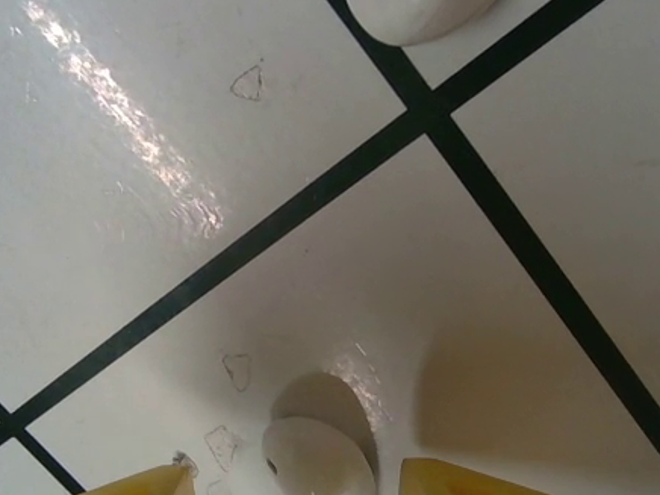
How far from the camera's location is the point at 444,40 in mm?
79

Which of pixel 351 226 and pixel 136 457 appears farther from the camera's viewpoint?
pixel 136 457

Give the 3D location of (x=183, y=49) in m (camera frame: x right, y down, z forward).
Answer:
(-0.021, -0.028, 0.084)

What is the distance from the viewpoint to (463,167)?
0.084 m

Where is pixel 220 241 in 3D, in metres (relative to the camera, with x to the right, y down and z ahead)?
(-0.017, -0.001, 0.093)

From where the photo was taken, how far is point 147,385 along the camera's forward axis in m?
0.106

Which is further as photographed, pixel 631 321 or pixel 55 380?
pixel 55 380

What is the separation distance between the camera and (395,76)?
0.081 m

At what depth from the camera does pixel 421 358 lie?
0.313 ft

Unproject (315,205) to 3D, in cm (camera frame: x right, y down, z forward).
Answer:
(-0.2, -0.6, 8.9)

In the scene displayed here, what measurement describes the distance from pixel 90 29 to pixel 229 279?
4.2cm

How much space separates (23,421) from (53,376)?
0.015 meters

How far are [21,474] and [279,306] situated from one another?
0.239 feet

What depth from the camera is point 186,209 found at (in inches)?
3.64

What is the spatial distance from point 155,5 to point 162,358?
0.188 ft

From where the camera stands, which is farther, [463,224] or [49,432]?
[49,432]

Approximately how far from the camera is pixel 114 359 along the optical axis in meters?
0.105

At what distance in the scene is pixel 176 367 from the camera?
103 mm

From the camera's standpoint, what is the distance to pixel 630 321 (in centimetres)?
8.8

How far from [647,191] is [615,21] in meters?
0.022
